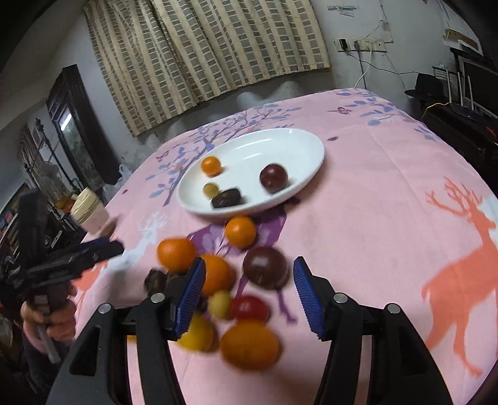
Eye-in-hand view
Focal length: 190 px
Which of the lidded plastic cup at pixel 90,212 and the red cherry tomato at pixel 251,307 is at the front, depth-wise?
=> The red cherry tomato, it seems.
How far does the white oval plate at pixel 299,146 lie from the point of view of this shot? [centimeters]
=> Somewhere near 32.6 centimeters.
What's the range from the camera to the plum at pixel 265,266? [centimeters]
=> Approximately 15.5 centimeters.
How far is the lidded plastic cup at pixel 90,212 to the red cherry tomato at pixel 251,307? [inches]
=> Around 16.4 inches.
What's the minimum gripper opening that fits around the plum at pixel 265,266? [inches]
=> The plum at pixel 265,266: about 1.7 inches.
